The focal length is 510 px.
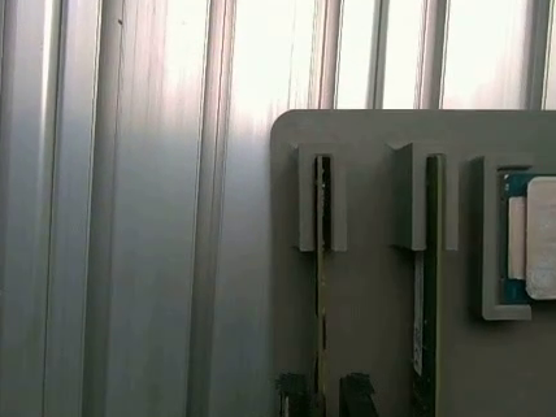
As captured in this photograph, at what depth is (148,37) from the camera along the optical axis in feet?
0.634

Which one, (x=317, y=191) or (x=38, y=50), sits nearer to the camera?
(x=317, y=191)

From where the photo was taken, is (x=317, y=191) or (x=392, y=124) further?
(x=392, y=124)

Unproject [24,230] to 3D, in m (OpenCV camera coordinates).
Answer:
(-0.095, 0.008, 0.192)

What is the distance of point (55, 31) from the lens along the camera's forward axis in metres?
0.193

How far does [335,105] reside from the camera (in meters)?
0.193

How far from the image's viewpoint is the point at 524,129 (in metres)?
0.187

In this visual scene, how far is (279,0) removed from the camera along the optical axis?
194mm

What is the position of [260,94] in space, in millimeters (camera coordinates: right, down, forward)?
(-6, -42, 193)

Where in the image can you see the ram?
(322, 248)

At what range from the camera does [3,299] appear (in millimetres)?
192

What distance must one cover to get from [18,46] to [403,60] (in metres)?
0.143

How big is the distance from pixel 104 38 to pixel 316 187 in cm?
10.1

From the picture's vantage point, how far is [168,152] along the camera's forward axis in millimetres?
193

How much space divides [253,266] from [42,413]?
0.098 m

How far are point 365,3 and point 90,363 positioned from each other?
0.561 ft

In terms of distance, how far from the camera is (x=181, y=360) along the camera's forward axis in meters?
0.192
